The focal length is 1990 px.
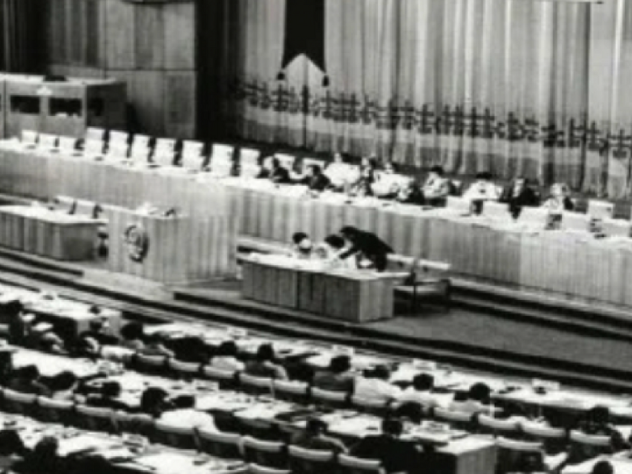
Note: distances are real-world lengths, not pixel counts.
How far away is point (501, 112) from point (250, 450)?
13.9 meters

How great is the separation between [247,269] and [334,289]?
1238mm

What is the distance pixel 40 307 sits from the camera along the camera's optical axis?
18.4m

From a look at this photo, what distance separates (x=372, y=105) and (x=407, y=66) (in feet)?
2.58

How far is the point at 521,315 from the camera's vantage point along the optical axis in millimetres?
19256

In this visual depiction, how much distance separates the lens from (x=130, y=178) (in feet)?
77.8

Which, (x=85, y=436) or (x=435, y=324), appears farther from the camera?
(x=435, y=324)

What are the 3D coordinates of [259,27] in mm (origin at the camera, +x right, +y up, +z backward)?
(-875, 3220, -30492)

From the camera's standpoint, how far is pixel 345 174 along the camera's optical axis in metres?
23.2

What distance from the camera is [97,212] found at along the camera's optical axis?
22.8 m

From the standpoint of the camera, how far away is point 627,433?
14.4 meters

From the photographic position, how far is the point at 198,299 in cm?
2030

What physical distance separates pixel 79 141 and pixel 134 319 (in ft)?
19.0

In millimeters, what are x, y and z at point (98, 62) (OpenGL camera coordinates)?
(-3267, 2617, -29717)

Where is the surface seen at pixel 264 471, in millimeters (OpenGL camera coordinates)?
(-339, -1535, -13013)

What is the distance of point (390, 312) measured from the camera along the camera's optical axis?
19478 millimetres

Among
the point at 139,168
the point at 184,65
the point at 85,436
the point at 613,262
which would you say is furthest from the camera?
the point at 184,65

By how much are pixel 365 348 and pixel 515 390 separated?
338cm

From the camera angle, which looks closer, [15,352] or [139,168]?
[15,352]

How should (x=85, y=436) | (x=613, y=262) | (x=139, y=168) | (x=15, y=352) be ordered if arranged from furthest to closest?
1. (x=139, y=168)
2. (x=613, y=262)
3. (x=15, y=352)
4. (x=85, y=436)

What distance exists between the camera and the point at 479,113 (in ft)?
88.9

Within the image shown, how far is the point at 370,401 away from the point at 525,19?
1249cm

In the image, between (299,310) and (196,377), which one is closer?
(196,377)
